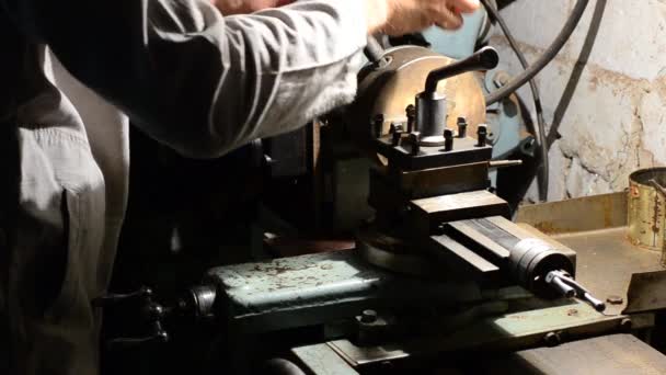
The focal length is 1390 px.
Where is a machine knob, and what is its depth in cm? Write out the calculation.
Pixel: (462, 67)
Endpoints: (425, 83), (497, 54)
Span in the image = sqrt((497 - 425)^2 + (83 - 54)^2) = 78 px
Actual span: about 11.5 cm
Depth = focal length * actual span / span in the image = 1390 * 11.5 / 78 = 204.9 cm
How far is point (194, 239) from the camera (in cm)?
263.6
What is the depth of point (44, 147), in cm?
212.7
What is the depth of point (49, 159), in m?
2.134
